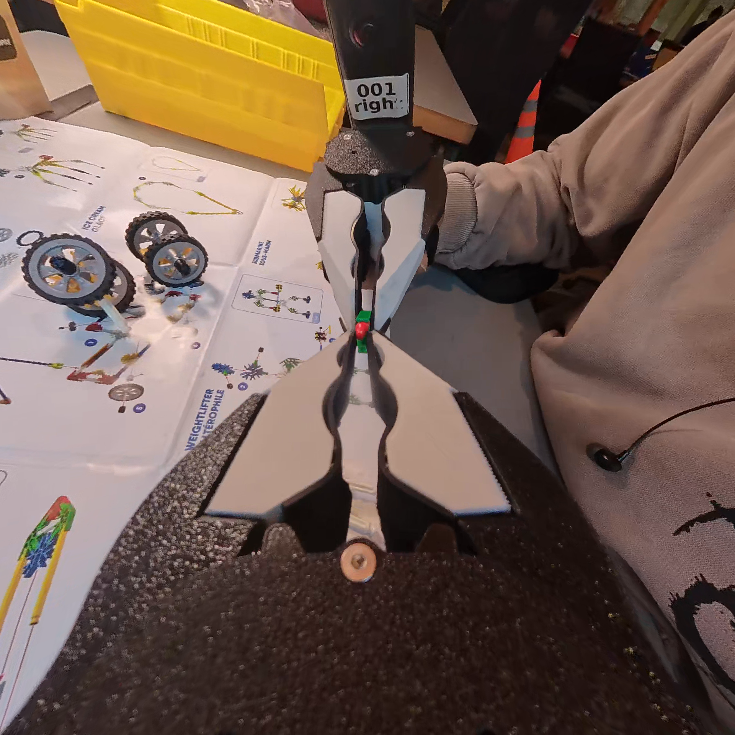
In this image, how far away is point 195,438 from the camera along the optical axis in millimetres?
193

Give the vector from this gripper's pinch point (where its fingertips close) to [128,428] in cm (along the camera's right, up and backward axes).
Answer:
(-14.5, -5.1, -3.4)

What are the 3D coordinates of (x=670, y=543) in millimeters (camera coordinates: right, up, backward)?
(170, -99, -173)

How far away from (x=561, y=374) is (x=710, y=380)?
9.4 centimetres

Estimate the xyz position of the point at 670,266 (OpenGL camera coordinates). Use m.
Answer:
(0.206, 0.069, -0.209)

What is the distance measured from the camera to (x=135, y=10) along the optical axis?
0.41m

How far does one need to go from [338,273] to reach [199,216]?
9.18 inches

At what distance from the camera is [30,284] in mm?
187

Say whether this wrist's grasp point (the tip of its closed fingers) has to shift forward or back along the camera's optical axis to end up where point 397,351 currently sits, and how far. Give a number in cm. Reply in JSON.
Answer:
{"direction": "back", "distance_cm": 3.5}

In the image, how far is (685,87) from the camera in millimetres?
237

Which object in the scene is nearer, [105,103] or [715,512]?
[715,512]

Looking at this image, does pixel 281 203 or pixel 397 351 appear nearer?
pixel 397 351

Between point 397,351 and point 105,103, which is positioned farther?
point 105,103

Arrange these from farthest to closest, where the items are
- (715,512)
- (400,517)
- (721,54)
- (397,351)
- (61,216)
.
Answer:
(61,216)
(721,54)
(715,512)
(397,351)
(400,517)

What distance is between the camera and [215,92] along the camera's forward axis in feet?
1.18

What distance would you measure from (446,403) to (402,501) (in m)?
0.03

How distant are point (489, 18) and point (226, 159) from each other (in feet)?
3.74

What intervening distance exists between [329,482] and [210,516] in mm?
25

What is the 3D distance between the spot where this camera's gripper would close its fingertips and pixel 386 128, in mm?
166

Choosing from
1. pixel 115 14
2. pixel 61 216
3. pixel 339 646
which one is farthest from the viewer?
pixel 115 14

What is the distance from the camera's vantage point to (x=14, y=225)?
251 mm

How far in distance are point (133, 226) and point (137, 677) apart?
28.3cm

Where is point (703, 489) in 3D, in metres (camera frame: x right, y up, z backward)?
(0.180, -0.065, -0.165)

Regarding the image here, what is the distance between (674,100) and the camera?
9.57 inches

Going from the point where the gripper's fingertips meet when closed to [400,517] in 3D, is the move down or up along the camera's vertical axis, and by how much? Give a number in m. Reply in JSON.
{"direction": "down", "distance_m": 0.050}

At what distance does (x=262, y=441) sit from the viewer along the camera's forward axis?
8.0 centimetres

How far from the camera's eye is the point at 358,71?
182 millimetres
